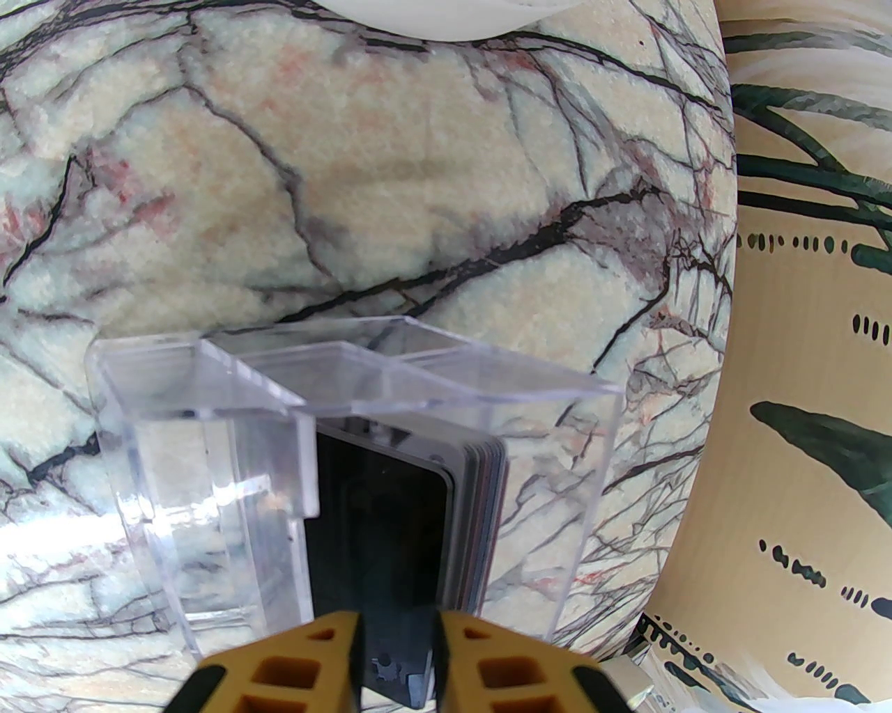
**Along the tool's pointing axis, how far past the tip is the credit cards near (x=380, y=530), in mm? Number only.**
5

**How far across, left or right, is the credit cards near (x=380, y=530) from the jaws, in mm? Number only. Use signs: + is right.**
-7

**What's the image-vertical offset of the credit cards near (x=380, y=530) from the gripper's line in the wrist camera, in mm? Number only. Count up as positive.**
+15

